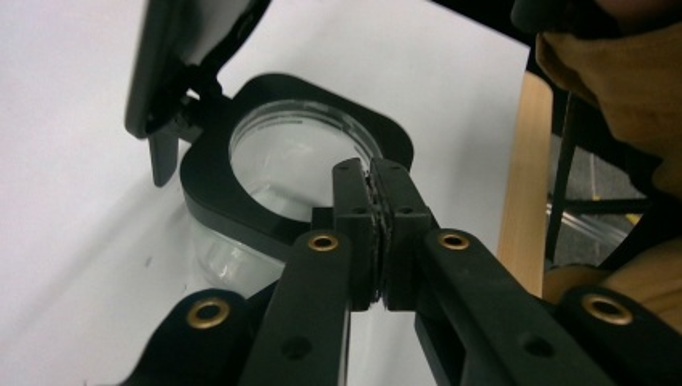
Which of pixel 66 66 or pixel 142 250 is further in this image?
pixel 66 66

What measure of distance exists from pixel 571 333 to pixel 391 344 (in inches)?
5.26

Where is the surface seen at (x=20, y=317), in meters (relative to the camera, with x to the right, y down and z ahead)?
(-0.134, 0.052, 0.145)

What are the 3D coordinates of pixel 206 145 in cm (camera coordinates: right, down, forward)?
(-4.6, -1.6, 12.0)

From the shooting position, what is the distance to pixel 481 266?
2.66 inches

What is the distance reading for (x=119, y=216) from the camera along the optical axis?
179 millimetres

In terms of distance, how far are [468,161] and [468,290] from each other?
229 mm

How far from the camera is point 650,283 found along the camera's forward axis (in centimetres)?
23.0

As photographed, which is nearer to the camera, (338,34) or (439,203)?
(439,203)

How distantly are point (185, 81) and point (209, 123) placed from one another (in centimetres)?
1.6

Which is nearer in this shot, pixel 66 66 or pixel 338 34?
pixel 66 66

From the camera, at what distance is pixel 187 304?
61 mm

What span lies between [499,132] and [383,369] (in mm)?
225

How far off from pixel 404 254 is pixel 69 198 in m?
0.181

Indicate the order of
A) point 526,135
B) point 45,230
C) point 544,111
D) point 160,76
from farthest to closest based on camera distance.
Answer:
point 544,111 > point 526,135 > point 45,230 > point 160,76

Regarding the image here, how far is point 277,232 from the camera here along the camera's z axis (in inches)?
4.25

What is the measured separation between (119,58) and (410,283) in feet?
0.842

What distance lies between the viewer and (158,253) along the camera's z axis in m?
0.174

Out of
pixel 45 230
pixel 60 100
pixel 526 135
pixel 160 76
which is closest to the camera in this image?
pixel 160 76

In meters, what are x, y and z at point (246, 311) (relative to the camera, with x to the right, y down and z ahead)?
(-0.016, 0.020, 0.061)

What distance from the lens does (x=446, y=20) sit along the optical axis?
1.309ft

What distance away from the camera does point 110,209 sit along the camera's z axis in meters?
0.180

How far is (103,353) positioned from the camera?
0.146m
